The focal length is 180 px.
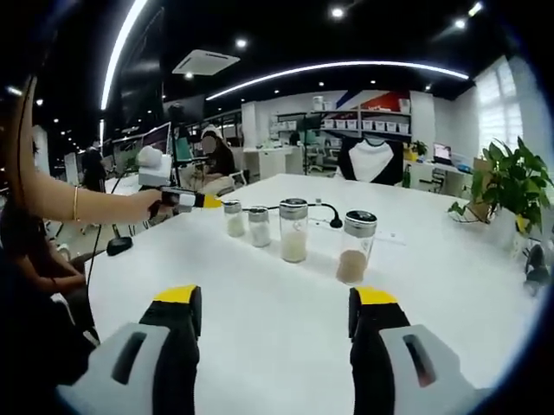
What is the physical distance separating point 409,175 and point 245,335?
2857 mm

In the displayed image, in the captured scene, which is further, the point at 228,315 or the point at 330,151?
the point at 330,151

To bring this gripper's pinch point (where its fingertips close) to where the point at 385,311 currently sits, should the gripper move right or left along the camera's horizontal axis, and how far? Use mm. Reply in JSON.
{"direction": "right", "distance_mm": 41}

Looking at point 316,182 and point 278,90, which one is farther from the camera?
point 278,90

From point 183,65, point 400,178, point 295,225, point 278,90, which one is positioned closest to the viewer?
point 295,225

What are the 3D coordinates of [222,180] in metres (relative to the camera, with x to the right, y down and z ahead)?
(-0.633, -0.329, 2.153)

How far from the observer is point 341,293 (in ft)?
0.891

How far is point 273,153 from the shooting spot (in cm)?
349.6

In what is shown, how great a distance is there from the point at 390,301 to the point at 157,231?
635 millimetres

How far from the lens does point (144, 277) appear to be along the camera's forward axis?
1.017 feet

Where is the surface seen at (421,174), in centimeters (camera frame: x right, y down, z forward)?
(329.7, -73.5, 302.7)

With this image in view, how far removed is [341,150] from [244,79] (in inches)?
159.11

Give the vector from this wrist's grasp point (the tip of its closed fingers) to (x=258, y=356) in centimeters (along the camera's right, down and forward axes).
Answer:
(-3.1, 13.8, 4.9)

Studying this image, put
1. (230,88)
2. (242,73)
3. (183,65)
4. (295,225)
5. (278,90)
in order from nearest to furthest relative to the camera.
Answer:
(295,225), (183,65), (242,73), (230,88), (278,90)

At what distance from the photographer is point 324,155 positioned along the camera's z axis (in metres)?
4.553

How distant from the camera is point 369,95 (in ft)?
12.526

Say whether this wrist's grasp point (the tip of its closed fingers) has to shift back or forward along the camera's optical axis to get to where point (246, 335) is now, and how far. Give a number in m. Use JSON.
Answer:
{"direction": "forward", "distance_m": 0.083}

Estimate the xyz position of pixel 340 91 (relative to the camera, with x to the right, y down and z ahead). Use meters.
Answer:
(1.938, -3.373, 4.266)

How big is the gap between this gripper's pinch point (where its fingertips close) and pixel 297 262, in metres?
0.247

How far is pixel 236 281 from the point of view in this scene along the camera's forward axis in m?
0.319

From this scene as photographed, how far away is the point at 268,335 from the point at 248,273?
0.483 feet

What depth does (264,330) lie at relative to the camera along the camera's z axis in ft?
0.712

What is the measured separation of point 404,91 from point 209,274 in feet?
18.161

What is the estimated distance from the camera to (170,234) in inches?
19.59

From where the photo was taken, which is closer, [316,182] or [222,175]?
[316,182]

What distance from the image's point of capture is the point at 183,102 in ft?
5.247

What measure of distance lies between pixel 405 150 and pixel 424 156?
0.456 metres
